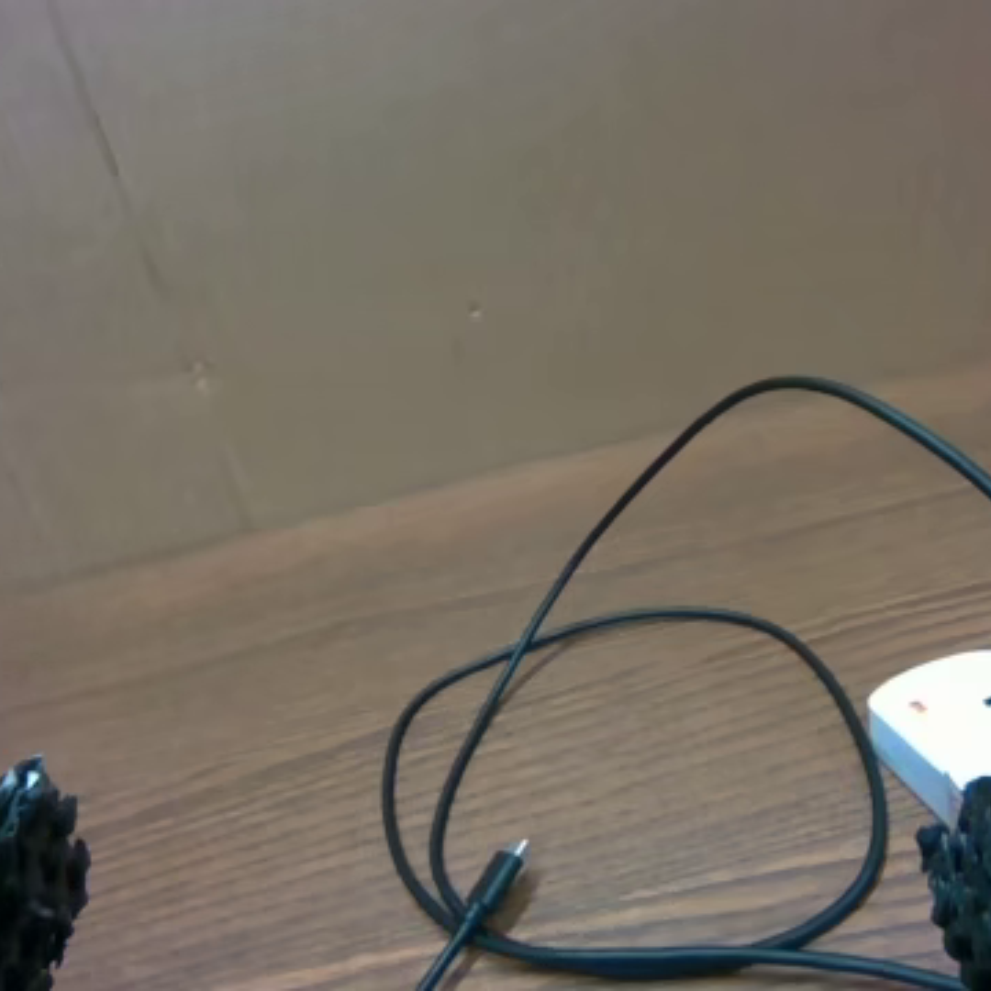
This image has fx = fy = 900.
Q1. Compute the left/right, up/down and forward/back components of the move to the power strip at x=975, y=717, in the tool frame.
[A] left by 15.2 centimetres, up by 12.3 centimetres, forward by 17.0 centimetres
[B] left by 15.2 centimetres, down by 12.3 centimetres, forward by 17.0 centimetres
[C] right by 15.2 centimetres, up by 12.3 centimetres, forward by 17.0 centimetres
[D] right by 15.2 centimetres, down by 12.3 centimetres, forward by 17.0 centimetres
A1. D

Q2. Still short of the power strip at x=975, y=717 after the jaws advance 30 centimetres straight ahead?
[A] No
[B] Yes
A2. A

